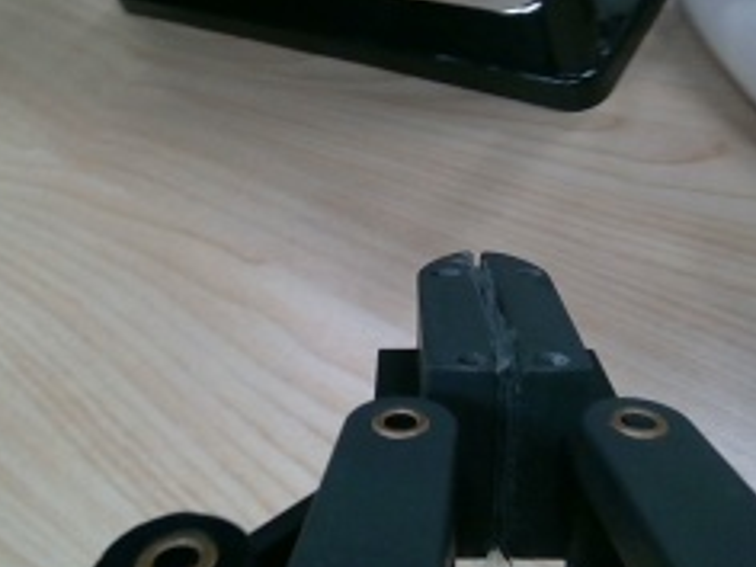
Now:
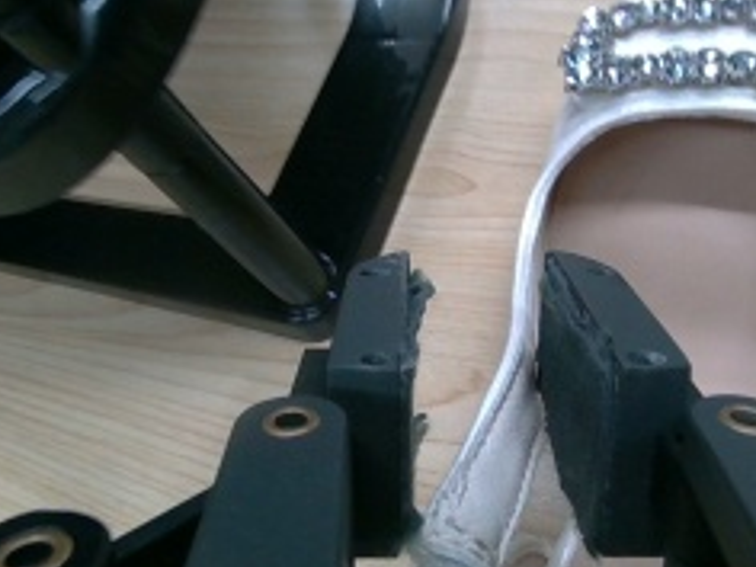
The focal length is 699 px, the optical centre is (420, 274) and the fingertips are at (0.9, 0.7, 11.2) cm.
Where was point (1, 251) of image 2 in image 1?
[281, 21]
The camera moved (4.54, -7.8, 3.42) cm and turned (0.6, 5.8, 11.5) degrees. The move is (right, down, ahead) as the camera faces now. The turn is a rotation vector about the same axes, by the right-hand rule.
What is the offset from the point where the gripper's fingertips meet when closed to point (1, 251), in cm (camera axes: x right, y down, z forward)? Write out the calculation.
Match in image 1: (281, 21)
Lens distortion: small
Corrected for the turn = (281, 21) rotated by (-0.6, -5.8, -11.5) degrees = (158, 63)
Shift in y = 63 - 251 = -188 px
Pixels from centre = 63 - 274 = -211 px
Depth = (focal length · move down - pixels from centre · move ahead) / shift = (699 · (-7.8) - (-211) · 3.42) / (-188) = (-5452.2 - (-721.62)) / (-188) = -4730.58 / (-188) = 25.2 cm
Right of the camera ≈ -15.3 cm
Down from the camera ≈ -0.8 cm
Offset = (right, down, depth) - fingertips = (-15.3, -0.8, 25.2) - (0.9, 0.7, 11.2) = (-16.2, -1.5, 14.0) cm
Between the fingers? no
